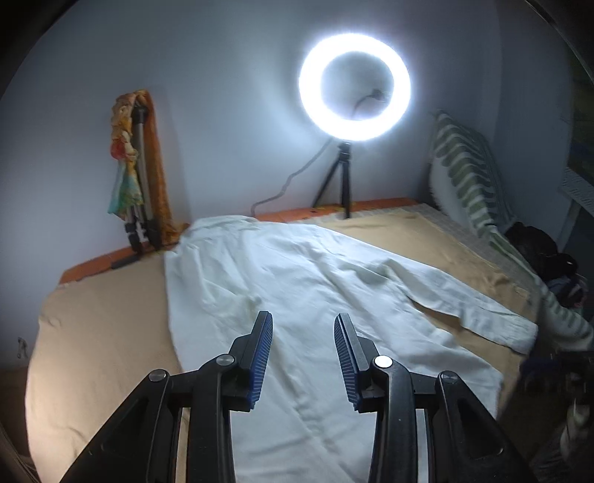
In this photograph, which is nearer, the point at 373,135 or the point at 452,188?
the point at 373,135

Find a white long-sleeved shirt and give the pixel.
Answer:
(297, 290)

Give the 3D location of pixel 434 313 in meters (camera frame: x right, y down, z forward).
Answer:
(0.222, 0.096, 0.322)

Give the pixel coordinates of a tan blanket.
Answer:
(100, 334)

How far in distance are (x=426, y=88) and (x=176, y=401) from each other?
3.302 feet

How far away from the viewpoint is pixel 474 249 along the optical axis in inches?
20.93

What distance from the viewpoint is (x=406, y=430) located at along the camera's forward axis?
0.043 meters

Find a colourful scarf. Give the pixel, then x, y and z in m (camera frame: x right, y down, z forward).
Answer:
(137, 175), at (-0.305, -0.151, 0.327)

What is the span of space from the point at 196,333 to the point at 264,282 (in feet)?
0.442

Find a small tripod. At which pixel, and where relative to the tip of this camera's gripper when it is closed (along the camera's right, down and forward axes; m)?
[346,176], offset (0.118, -0.239, 0.425)

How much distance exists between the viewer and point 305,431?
0.596 feet

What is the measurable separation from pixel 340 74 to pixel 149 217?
52.4 cm

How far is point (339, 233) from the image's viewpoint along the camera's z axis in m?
0.495

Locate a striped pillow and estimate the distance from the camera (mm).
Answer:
[468,171], 655 mm

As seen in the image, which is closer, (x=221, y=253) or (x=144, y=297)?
(x=144, y=297)

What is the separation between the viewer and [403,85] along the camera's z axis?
15.35 inches

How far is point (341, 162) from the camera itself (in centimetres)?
55.2

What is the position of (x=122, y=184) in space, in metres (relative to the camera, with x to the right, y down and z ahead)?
(-0.327, -0.130, 0.308)

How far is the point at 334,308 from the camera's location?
32.5 cm

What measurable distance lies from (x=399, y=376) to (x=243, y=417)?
201 mm

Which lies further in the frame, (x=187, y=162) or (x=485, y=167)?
(x=485, y=167)

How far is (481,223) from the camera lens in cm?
64.2
